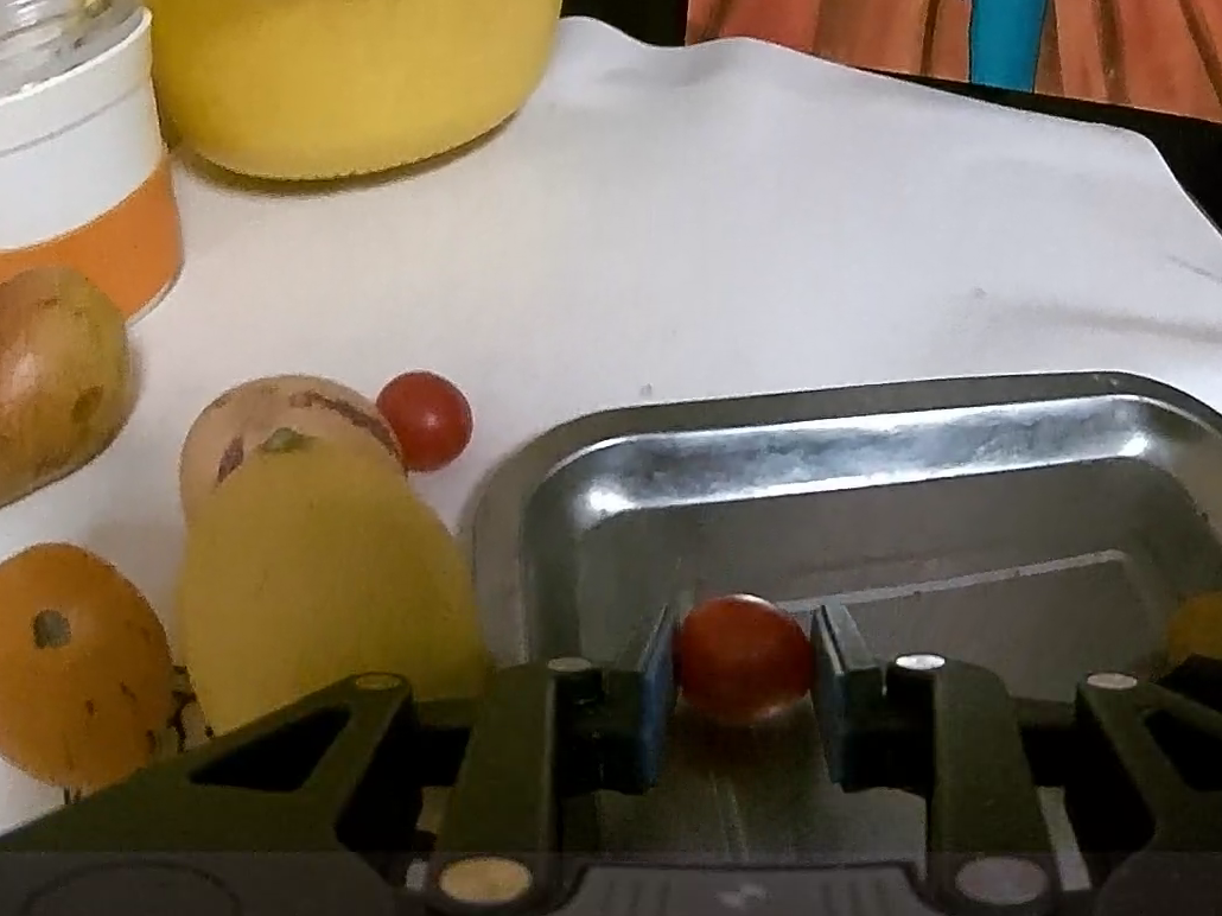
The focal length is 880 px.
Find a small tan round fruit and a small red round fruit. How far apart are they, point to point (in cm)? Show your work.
Small tan round fruit: pixel (67, 674), depth ≈ 11.6 cm
Small red round fruit: pixel (422, 406), depth ≈ 19.9 cm
Offset in the image plane ≈ 6.4 cm
Depth offset = 19.9 − 11.6 = 8.3 cm
Total distance = √(offset in the image plane² + depth offset²) = √(6.4² + 8.3²) = 10.5 cm
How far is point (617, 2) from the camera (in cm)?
64.6
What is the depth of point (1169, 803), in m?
0.065
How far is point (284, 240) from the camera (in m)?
0.281
